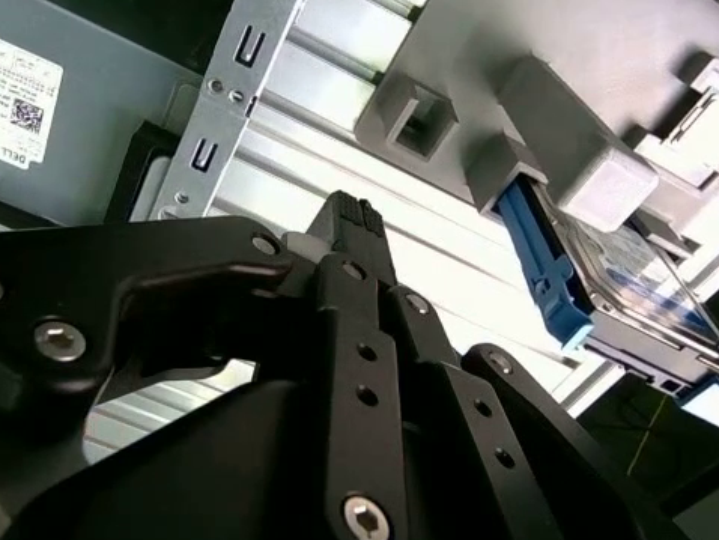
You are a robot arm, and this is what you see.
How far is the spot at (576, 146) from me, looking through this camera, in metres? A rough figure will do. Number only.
0.24
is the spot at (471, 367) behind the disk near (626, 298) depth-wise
No.
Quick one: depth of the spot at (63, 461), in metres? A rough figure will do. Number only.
0.07
